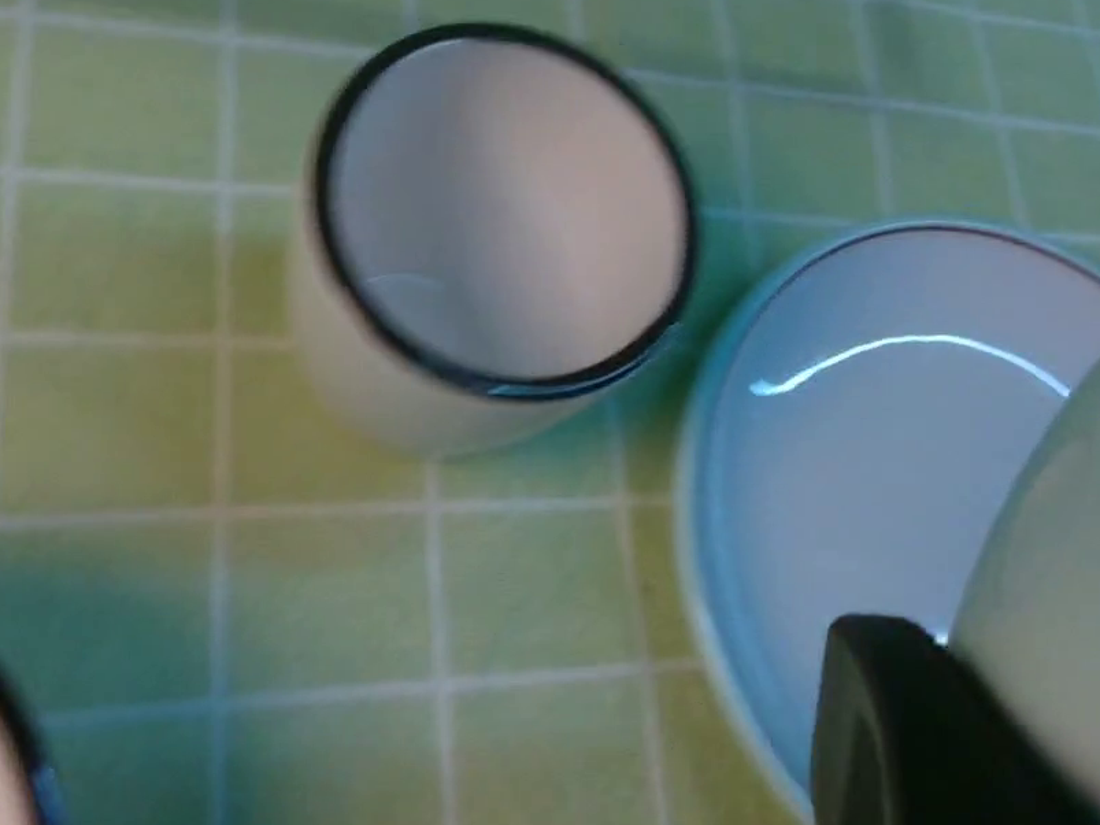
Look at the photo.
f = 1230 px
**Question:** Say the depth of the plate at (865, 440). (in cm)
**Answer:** 32 cm

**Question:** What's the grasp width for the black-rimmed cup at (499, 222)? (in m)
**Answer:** 0.07 m

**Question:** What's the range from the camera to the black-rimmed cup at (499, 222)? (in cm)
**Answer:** 26 cm

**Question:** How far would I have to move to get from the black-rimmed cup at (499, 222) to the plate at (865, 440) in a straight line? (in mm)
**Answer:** 121 mm

